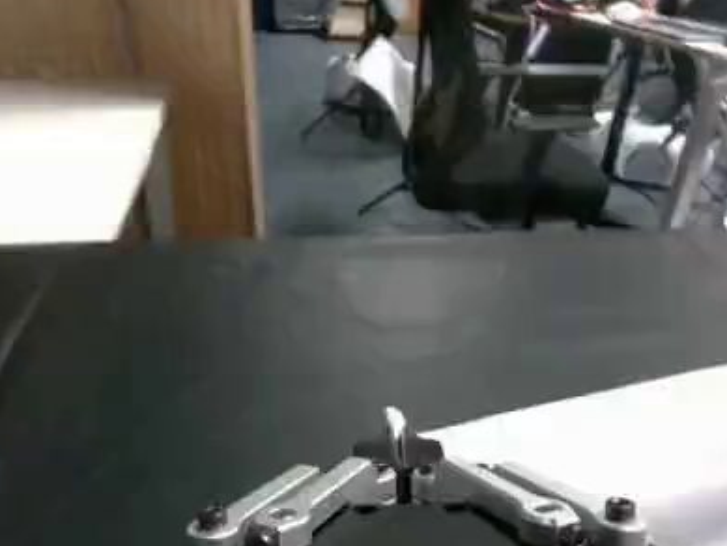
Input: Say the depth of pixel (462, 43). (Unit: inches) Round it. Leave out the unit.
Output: 60
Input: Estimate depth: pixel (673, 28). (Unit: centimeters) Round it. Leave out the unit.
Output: 175
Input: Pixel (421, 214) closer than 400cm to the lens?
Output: Yes.
